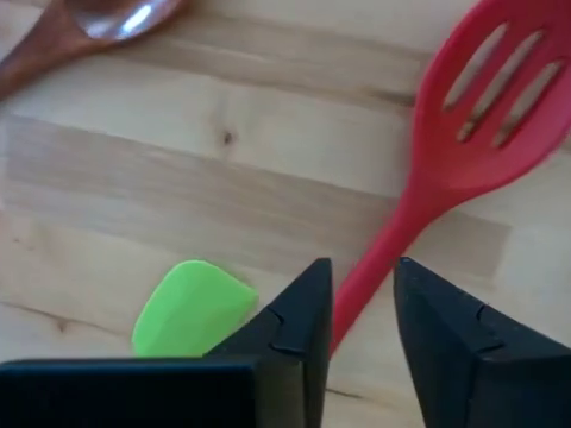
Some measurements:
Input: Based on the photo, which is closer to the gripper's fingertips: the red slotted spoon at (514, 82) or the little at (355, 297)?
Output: the little
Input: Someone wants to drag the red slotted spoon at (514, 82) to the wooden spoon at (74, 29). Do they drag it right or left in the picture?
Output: left
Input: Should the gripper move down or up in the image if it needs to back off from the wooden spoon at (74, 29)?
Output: down
